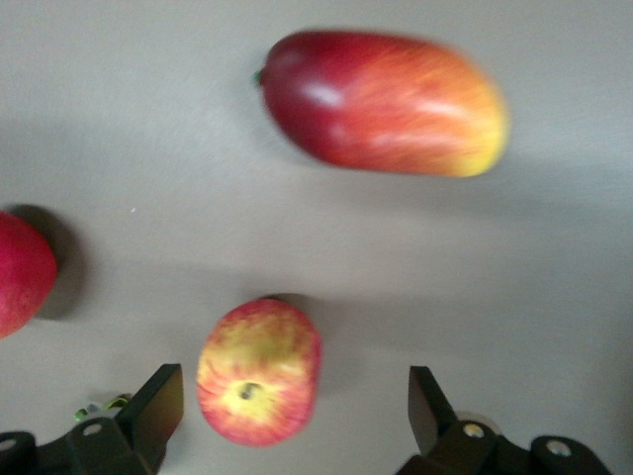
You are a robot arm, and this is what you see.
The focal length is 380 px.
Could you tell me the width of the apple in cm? I'd estimate 6.2 cm.
